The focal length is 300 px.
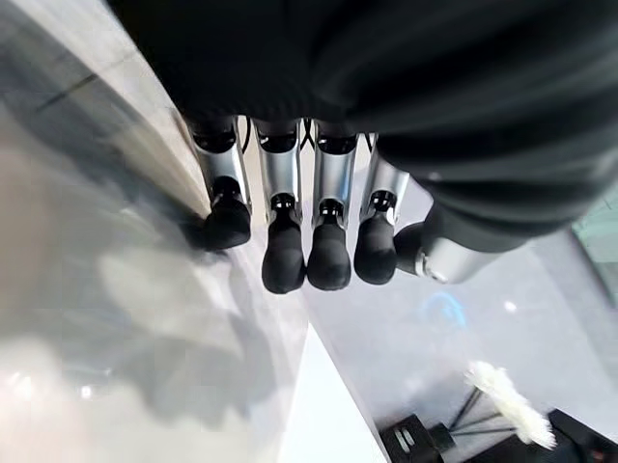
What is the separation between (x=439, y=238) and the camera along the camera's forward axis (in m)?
0.10

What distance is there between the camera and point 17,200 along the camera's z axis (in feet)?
0.18

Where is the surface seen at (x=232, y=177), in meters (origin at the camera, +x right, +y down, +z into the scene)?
(-0.036, -0.030, 0.128)

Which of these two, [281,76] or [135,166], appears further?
[135,166]

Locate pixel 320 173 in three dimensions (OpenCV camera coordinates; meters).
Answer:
(0.002, -0.034, 0.135)

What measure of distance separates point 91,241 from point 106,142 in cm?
3.8

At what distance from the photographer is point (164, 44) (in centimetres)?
6.3

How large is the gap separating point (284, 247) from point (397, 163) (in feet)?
0.20

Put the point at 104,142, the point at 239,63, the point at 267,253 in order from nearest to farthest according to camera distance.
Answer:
the point at 239,63 → the point at 104,142 → the point at 267,253

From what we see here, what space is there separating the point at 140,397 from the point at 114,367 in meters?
0.01

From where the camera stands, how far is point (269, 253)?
0.12 metres

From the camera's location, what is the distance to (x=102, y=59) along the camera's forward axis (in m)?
0.08

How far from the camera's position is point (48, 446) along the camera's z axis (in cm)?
4.4

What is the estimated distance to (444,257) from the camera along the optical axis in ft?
0.35

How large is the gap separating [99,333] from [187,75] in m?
0.06

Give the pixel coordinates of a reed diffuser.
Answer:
(502, 400)

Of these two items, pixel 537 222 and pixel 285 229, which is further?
pixel 285 229

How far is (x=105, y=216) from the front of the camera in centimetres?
7.4
